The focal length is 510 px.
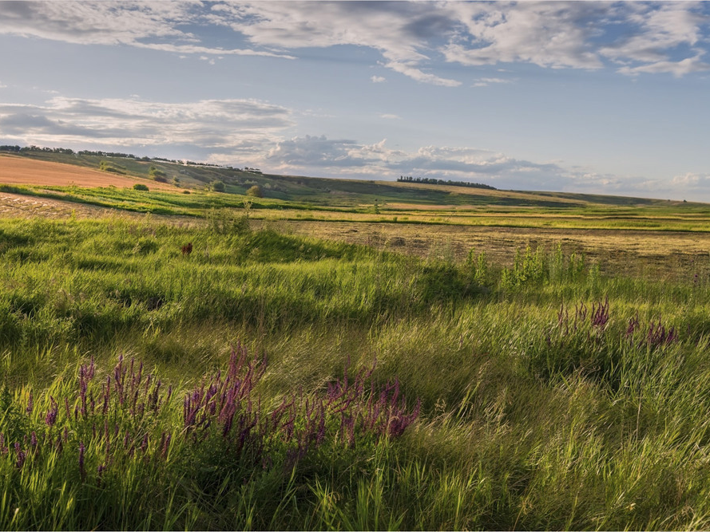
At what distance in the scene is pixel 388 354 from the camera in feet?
14.1

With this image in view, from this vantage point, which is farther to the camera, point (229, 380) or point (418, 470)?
point (229, 380)

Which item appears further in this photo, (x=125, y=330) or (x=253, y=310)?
(x=253, y=310)

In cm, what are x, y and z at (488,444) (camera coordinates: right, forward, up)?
(71, 276, -96)

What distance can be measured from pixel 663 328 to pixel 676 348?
0.32 meters

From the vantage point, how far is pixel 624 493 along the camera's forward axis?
2467 mm

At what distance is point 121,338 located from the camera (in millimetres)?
4533

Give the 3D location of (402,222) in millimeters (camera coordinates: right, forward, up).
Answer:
(3221, 35158, 3007)

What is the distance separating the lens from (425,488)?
248 centimetres

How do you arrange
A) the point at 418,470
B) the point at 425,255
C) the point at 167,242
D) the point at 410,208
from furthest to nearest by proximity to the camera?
the point at 410,208, the point at 425,255, the point at 167,242, the point at 418,470

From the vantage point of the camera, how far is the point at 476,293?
8373 millimetres

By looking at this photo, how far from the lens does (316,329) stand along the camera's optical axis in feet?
17.9

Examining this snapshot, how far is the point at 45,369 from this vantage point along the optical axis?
11.8ft

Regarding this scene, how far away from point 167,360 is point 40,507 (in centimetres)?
219

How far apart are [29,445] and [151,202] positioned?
23.9 metres

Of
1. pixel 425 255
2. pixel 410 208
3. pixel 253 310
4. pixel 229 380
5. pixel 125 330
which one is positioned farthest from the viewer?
pixel 410 208

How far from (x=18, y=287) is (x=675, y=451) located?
6031 mm

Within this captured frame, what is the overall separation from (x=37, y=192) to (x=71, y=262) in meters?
17.2

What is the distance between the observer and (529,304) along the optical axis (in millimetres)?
7272

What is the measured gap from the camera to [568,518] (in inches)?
92.4

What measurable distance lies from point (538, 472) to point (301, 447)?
1.21m

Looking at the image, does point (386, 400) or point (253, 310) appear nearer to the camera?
point (386, 400)

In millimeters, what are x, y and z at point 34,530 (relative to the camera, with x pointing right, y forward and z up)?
(-1286, 2034, -1065)
